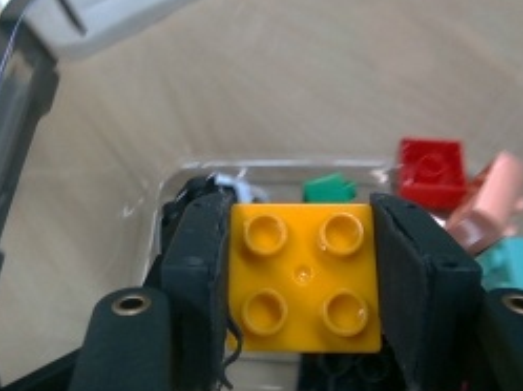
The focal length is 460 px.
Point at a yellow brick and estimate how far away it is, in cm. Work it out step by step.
Position in the image: (301, 247)
Edges: (304, 204), (304, 352)
Apparent size = 352 - 204 = 148 px
Actual size: about 3.0 cm
Depth = focal length * actual size / apparent size = 460 * 3.0 / 148 = 9.3 cm
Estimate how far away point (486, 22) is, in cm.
30.7
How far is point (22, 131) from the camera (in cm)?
16.1
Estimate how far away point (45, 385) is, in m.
0.07
